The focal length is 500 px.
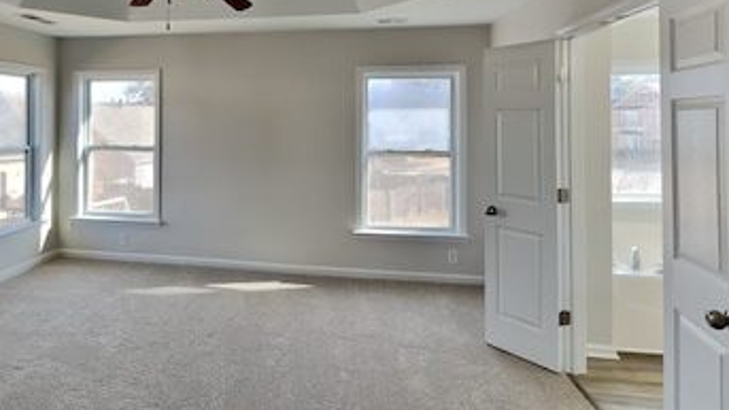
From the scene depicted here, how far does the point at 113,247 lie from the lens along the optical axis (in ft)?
16.6

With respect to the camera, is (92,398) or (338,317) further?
(338,317)

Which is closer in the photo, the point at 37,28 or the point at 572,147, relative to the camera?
the point at 572,147

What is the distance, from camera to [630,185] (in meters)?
4.04

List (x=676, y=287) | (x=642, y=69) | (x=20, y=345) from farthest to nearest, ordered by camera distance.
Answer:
1. (x=642, y=69)
2. (x=20, y=345)
3. (x=676, y=287)

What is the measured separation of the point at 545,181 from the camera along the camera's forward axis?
328cm

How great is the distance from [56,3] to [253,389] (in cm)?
323

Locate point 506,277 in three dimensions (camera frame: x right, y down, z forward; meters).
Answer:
(0.90, 0.46, 3.59)

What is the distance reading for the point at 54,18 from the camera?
3.73 metres

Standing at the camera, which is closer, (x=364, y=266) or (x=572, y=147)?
(x=572, y=147)

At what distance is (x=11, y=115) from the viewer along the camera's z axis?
14.3ft

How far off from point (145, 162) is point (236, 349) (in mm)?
2646

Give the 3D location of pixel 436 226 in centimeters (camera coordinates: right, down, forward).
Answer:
(63, 18, 500)

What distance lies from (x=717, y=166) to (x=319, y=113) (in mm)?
3482

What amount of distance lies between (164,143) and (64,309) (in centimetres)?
187

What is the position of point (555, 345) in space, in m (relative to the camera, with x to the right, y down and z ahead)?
(1.11, 0.82, 3.36)

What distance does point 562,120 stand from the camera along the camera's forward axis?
3.19 meters

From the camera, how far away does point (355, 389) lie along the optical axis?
117 inches

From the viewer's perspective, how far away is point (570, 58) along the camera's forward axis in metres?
3.13

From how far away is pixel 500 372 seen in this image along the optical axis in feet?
10.9

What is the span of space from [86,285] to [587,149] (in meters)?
4.16

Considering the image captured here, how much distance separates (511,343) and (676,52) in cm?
219

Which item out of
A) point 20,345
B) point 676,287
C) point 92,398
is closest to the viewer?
point 676,287
